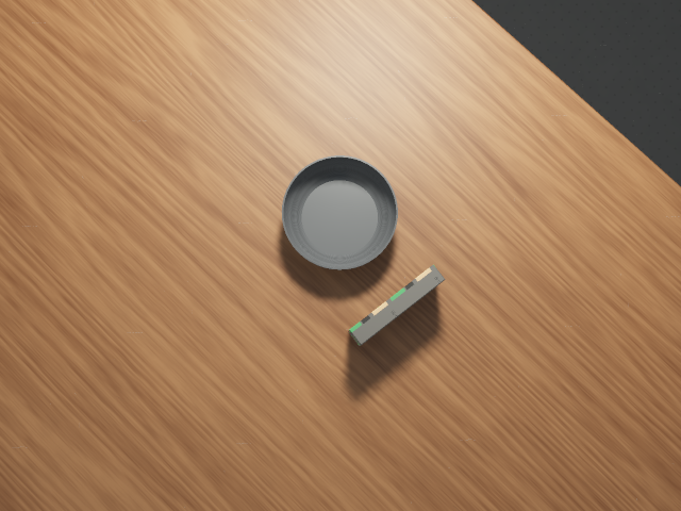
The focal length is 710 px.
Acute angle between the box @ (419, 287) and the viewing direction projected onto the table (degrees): 51
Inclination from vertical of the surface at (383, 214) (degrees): 46
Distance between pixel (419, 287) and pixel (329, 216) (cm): 13
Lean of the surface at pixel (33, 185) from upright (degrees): 90
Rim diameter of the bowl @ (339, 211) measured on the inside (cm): 11
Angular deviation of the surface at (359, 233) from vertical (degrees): 90
